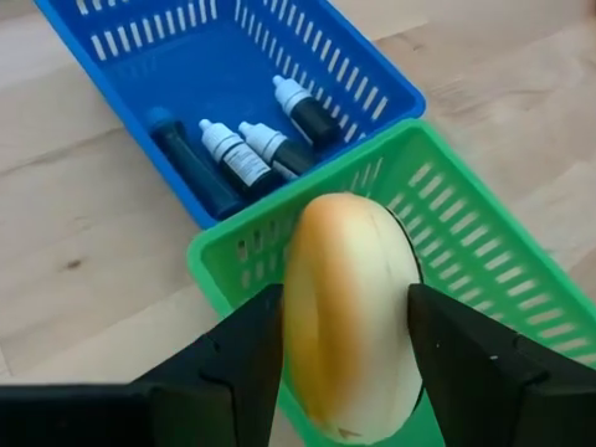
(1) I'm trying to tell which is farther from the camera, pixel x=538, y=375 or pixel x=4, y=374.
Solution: Pixel x=4, y=374
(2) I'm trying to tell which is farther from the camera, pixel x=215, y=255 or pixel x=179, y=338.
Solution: Pixel x=179, y=338
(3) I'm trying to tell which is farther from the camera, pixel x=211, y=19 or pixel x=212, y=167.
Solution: Pixel x=211, y=19
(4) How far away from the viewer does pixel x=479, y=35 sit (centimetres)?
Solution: Around 29.5 centimetres
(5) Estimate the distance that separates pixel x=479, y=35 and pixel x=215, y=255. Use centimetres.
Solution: Around 27.5 centimetres
